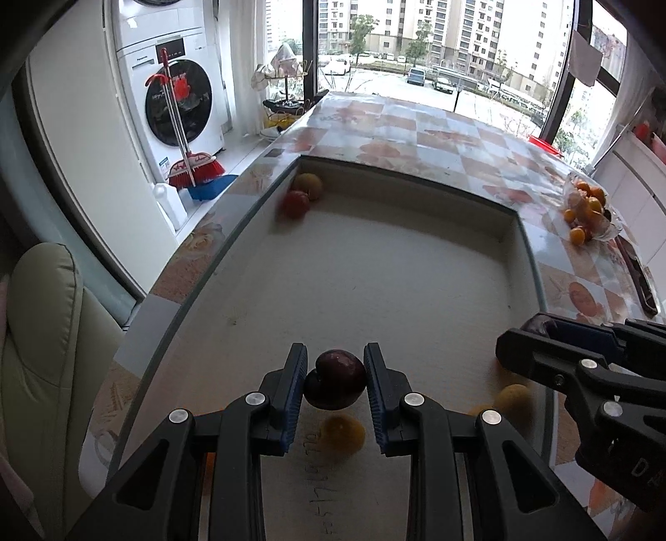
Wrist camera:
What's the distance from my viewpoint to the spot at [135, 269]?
27.7 in
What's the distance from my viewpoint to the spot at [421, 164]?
11.1 in
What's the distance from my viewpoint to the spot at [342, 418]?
4.2 in
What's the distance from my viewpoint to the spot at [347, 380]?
4.0 in
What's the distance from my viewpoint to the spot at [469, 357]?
5.7 in
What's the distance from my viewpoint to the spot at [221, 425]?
2.5 in
